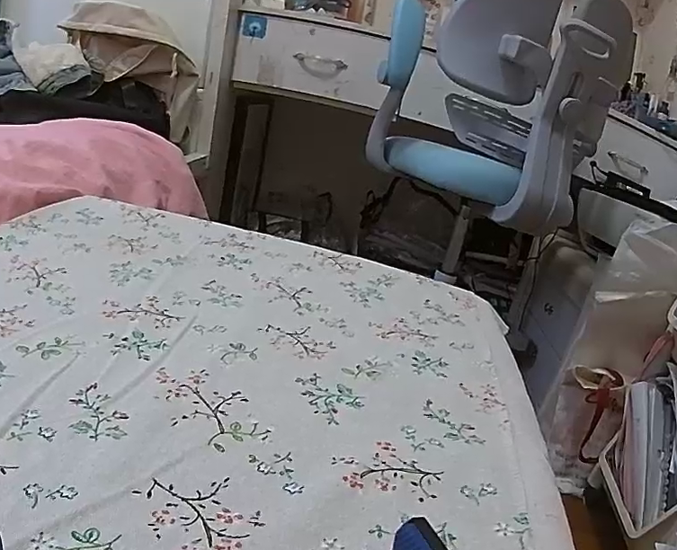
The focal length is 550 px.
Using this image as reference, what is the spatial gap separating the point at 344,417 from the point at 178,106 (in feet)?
3.479

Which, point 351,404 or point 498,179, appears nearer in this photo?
point 351,404

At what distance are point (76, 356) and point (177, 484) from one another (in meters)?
0.124

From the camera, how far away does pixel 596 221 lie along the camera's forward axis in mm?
1209

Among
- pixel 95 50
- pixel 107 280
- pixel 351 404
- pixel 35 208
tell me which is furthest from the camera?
pixel 95 50

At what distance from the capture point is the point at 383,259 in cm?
162.0

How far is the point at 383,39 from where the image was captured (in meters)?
1.263

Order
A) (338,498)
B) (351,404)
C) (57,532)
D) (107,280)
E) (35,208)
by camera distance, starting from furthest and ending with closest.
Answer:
1. (35,208)
2. (107,280)
3. (351,404)
4. (338,498)
5. (57,532)

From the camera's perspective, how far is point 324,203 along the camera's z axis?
1.818 metres

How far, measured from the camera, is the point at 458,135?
0.994 metres

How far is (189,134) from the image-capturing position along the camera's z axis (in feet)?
4.106

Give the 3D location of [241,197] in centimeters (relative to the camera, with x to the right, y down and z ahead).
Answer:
(-28.3, -23.6, 164.4)

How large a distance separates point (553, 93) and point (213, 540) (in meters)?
0.884

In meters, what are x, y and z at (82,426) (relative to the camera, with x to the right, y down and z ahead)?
(-0.125, 0.073, 0.244)

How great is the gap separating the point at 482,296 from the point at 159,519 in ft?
4.848

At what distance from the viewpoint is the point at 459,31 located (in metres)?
0.911

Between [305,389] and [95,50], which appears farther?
[95,50]

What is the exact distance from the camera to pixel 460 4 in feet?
2.926

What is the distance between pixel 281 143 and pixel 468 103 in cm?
100.0

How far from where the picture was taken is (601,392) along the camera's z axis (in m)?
0.979

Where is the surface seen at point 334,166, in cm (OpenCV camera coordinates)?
(-0.2, -36.7, 186.8)

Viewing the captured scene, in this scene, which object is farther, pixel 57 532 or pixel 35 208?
pixel 35 208

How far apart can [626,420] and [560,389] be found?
16.5cm
